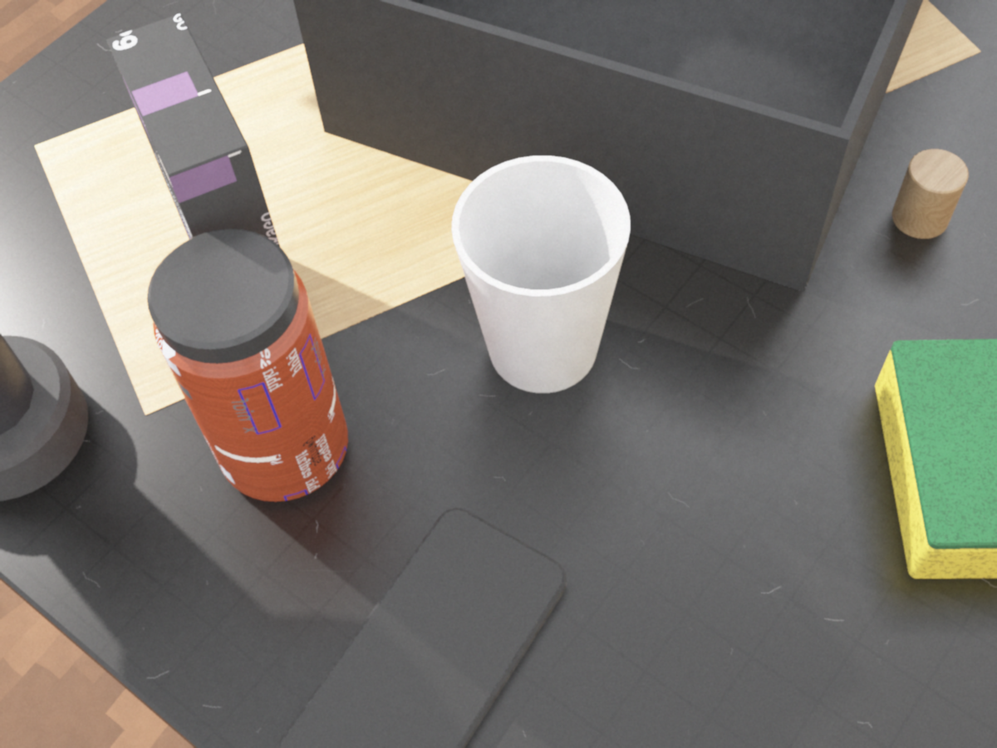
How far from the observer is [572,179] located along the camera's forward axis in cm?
58.7

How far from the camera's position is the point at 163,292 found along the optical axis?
1.652ft

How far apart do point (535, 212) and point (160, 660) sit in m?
0.280

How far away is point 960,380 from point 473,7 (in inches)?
15.48

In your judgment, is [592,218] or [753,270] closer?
[592,218]

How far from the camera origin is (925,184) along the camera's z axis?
64.8 cm

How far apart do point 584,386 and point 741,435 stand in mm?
84

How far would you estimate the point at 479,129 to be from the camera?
67.1cm

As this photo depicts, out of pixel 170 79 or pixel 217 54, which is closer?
pixel 170 79

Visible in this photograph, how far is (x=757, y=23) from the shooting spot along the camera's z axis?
0.768 meters

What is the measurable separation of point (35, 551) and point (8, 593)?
38.96 inches

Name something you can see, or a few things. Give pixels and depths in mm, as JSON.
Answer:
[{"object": "jar", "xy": [249, 361], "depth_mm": 504}, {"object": "cylinder", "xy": [930, 193], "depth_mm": 647}]

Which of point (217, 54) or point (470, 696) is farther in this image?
point (217, 54)

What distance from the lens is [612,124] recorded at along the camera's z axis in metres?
0.621

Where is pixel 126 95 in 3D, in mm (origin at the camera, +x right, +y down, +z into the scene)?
(-233, -174, 763)

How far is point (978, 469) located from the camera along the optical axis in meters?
0.558

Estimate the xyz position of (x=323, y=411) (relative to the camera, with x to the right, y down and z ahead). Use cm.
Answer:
(-8.1, 1.8, 56.8)

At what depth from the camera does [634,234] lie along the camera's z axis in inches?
27.04
